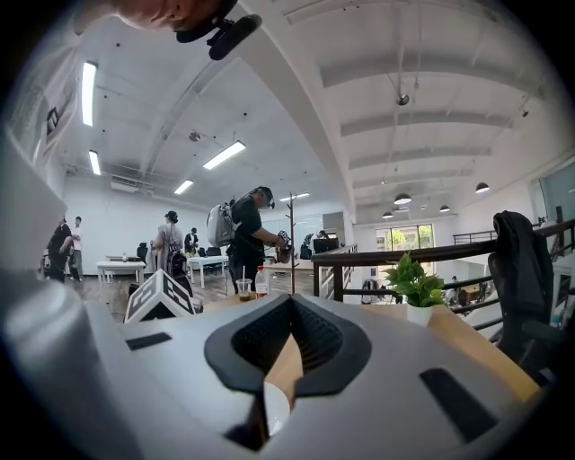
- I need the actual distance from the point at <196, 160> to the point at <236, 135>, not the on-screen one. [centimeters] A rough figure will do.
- Around 173 centimeters.
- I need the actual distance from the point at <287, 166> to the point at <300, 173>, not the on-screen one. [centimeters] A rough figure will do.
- Around 67 centimeters.
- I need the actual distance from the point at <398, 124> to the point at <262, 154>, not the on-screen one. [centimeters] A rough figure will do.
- Around 361 centimeters.
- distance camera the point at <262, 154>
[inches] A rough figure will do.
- Around 142 inches.
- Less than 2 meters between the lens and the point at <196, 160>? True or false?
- False.
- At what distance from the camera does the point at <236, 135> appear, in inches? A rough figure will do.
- Around 108 inches.
